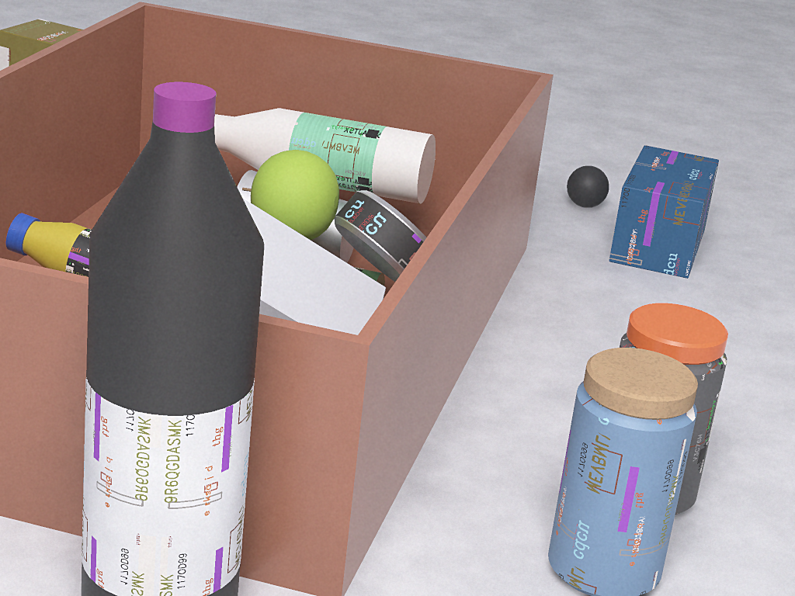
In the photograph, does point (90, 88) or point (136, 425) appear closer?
point (136, 425)

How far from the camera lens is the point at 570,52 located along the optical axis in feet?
6.886

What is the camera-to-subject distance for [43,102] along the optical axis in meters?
1.257

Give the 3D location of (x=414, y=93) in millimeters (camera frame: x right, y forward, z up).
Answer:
(15, 1386, 188)

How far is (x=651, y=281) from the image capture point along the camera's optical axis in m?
1.386

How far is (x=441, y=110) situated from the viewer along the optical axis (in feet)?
4.546

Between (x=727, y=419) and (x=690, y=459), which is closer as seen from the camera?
(x=690, y=459)

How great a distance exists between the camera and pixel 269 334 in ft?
2.740

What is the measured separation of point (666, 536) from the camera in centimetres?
91.5

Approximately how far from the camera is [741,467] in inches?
42.88

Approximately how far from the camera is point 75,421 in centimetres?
89.2

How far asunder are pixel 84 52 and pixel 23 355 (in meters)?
0.499

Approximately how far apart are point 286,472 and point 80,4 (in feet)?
4.392

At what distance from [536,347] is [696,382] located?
0.352m

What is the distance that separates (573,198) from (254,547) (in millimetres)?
732

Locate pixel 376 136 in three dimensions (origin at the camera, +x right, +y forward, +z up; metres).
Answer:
(-0.017, 1.278, 0.136)

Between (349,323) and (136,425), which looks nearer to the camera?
(136,425)
